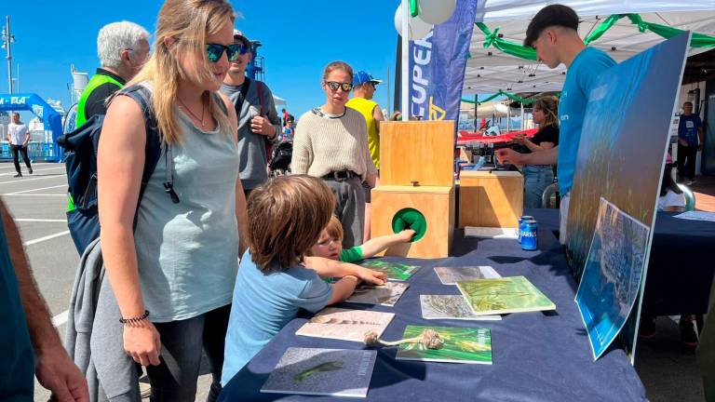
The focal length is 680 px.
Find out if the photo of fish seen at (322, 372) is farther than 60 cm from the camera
Yes

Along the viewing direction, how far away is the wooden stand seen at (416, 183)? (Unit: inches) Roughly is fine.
91 in

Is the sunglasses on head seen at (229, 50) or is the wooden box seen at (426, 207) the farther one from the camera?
The wooden box

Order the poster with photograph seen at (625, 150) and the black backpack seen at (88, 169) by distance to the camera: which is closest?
The poster with photograph

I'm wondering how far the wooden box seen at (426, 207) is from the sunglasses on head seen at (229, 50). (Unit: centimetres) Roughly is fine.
85 cm

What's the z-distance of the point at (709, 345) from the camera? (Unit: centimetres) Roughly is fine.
127 cm

